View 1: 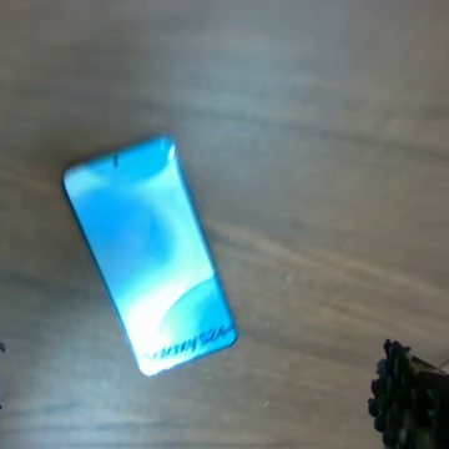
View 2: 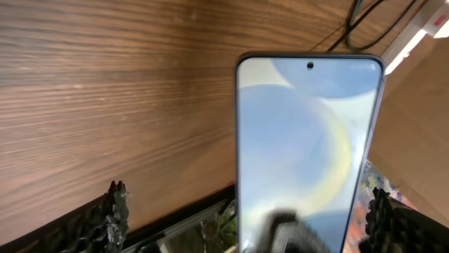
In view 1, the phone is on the left.
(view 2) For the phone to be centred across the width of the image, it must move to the left.
